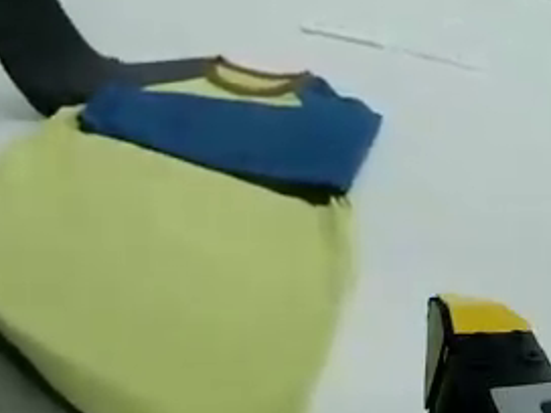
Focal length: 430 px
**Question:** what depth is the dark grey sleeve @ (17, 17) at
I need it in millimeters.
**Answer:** Roughly 369 mm

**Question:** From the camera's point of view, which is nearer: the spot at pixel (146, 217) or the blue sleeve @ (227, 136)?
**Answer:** The spot at pixel (146, 217)

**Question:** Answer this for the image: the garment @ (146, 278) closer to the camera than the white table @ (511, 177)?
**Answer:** Yes

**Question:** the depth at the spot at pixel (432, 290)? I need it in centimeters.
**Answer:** Roughly 32.0 cm

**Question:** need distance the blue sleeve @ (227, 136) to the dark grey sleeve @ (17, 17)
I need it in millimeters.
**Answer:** Roughly 269 mm

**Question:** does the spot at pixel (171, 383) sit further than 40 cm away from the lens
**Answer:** No

